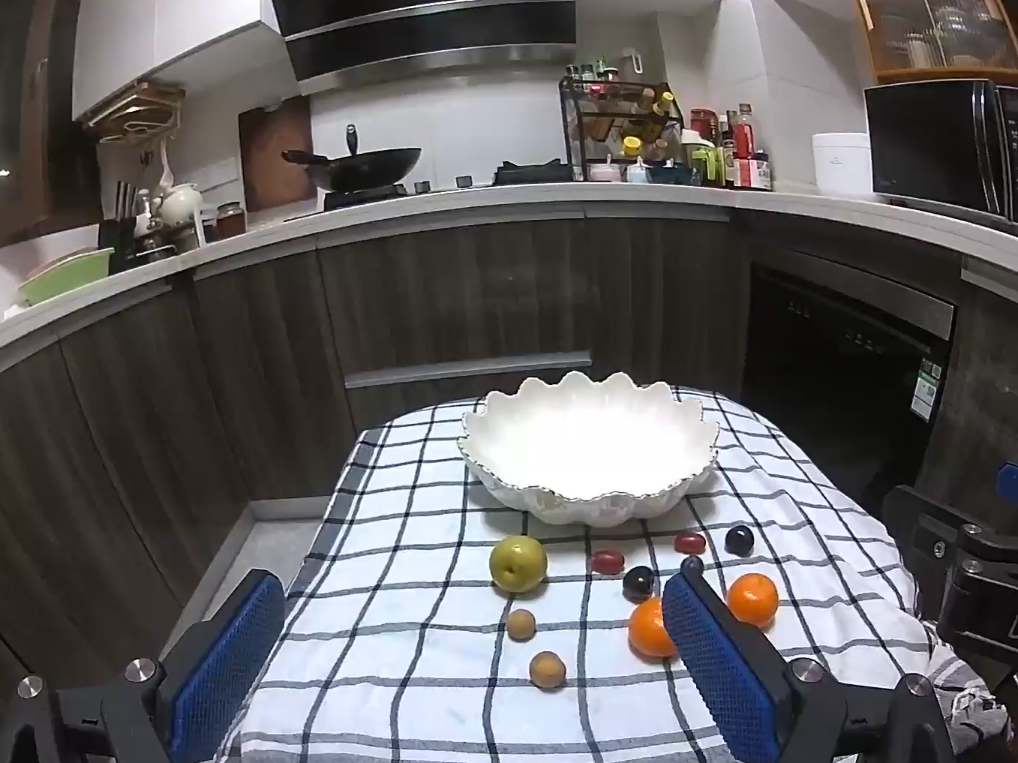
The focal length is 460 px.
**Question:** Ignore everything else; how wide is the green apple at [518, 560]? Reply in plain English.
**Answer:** Side to side, the width of the green apple at [518, 560] is about 4.6 centimeters.

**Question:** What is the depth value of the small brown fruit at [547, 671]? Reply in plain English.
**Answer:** The camera is separated from the small brown fruit at [547, 671] by 27.7 centimeters.

